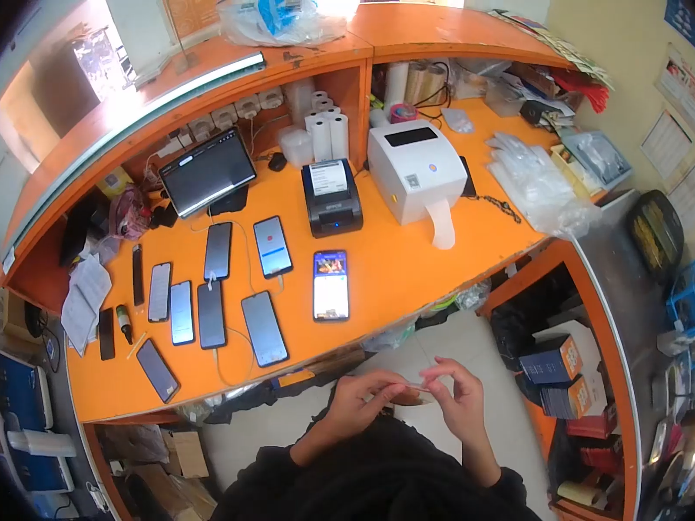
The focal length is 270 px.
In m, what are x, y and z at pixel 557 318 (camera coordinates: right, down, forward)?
(0.990, 0.280, 0.960)

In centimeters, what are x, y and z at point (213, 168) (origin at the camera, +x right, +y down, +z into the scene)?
(-35.5, -24.1, 61.7)

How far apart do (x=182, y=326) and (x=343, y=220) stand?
486 mm

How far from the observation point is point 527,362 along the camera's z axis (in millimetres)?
1001

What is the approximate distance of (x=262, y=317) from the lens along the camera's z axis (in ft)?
1.849

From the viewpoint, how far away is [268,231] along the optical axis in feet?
2.172

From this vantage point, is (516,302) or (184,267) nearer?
(184,267)

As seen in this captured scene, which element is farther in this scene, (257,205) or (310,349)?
(257,205)

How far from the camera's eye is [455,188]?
22.64 inches

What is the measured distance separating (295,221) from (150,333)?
50.5 centimetres

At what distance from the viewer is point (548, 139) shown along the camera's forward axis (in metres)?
0.811

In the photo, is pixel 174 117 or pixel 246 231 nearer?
pixel 174 117

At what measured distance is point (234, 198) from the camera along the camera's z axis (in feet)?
2.331

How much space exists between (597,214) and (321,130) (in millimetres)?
900

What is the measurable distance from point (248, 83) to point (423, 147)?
15.84 inches

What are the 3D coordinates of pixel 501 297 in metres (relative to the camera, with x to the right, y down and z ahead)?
(0.653, 0.157, 1.000)

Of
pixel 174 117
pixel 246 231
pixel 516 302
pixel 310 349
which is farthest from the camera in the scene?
pixel 516 302

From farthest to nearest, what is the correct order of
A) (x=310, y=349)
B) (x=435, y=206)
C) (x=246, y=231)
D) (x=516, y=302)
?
1. (x=516, y=302)
2. (x=246, y=231)
3. (x=435, y=206)
4. (x=310, y=349)

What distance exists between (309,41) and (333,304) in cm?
53.5

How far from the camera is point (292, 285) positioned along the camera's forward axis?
0.603 metres

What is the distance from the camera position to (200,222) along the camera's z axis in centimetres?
68.8

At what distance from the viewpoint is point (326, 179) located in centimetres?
60.9

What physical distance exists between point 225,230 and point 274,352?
354mm
